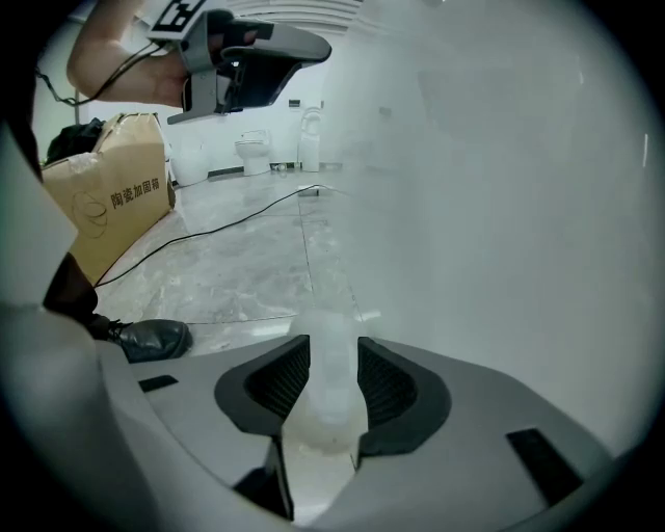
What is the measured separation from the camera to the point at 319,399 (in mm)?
171

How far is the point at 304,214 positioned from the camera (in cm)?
64.1

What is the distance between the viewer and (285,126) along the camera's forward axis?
2048 mm

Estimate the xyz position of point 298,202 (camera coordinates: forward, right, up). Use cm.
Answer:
(77.3, -18.3, 29.9)

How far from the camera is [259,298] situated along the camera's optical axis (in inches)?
11.37

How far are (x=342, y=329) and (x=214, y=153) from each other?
3350 mm

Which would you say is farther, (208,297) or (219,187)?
(219,187)

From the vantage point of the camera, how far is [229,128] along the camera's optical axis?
1842 mm

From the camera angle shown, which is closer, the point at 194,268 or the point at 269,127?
the point at 194,268

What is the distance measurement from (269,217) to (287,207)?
0.461 feet

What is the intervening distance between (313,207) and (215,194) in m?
0.889

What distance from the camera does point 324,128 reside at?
200.7 cm

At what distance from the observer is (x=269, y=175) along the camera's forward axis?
174.1 centimetres

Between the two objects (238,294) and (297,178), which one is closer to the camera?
(238,294)

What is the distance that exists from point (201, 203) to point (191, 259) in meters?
0.754

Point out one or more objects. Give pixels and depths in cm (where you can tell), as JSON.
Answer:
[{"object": "marble floor", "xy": [239, 274], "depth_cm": 33.3}, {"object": "bathtub", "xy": [499, 186]}, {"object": "white toilet", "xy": [255, 151], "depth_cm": 180.7}]

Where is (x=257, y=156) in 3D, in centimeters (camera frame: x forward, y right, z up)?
(187.0, -109.9, 147.9)

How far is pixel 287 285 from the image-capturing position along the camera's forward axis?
0.325 metres
